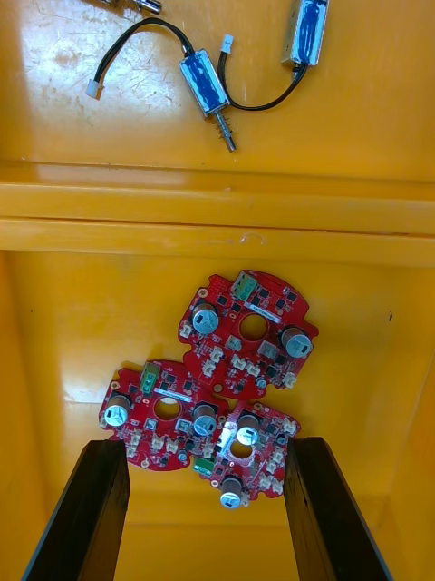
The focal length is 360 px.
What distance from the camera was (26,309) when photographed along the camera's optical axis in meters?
0.24

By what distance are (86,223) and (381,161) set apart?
0.17 meters

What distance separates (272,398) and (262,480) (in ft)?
0.23

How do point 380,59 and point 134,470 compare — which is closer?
point 380,59

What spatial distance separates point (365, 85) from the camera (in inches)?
7.83

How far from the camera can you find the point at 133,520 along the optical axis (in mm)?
317

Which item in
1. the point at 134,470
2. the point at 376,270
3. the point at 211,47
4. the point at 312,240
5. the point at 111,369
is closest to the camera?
the point at 312,240

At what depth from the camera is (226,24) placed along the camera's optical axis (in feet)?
0.62

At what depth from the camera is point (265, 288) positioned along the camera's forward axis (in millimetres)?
236

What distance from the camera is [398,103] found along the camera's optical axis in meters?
0.20

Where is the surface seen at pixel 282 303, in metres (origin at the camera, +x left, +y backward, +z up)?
(-0.049, -0.240, -0.015)

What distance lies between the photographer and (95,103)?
0.661 ft

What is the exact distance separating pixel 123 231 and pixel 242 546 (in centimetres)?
30.1

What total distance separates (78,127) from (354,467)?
32.9 centimetres

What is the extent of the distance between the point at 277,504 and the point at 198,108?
1.050 ft

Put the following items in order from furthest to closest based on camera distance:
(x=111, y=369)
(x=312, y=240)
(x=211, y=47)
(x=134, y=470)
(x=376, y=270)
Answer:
(x=134, y=470)
(x=111, y=369)
(x=376, y=270)
(x=211, y=47)
(x=312, y=240)

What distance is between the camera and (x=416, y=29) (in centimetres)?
19.0

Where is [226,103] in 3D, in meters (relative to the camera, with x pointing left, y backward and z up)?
(-0.009, -0.191, 0.096)

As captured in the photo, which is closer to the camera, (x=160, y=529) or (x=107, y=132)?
(x=107, y=132)

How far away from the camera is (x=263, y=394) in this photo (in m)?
0.25

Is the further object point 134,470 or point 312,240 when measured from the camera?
point 134,470

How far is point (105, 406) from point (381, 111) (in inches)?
10.28

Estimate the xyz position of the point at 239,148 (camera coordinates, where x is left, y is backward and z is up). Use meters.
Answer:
(-0.018, -0.210, 0.079)
